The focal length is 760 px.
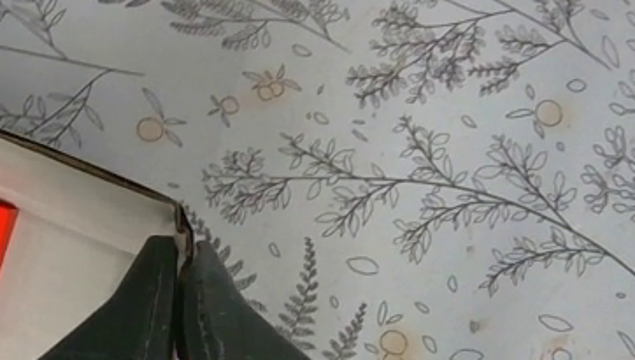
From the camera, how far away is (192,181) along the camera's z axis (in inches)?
9.79

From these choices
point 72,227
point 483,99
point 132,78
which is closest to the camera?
point 72,227

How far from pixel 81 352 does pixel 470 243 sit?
0.196 metres

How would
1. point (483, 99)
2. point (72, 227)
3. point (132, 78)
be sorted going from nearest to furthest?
point (72, 227), point (132, 78), point (483, 99)

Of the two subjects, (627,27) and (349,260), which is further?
(627,27)

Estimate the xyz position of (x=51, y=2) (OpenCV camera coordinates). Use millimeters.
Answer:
(-89, -60, 243)

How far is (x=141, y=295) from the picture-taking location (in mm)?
106

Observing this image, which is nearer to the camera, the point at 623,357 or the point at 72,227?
the point at 72,227

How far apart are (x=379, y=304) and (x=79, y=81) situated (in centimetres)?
12.4

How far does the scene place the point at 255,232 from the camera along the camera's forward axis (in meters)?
0.252

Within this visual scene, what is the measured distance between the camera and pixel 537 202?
0.271 m

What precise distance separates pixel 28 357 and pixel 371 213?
0.121 m

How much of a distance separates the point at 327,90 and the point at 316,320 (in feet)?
0.251

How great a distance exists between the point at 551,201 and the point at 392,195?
54mm

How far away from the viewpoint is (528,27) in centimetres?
27.4

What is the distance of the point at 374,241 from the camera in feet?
0.850

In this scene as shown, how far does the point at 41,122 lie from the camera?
240 millimetres

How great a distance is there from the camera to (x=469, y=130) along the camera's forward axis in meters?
0.268

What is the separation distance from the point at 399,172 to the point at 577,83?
0.228 feet

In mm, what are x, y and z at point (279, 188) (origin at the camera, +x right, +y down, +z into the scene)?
(-13, 3, 254)

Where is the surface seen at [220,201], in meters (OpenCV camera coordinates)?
(-0.033, 0.007, 0.250)

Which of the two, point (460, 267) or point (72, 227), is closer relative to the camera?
point (72, 227)

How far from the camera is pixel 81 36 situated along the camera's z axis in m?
0.244
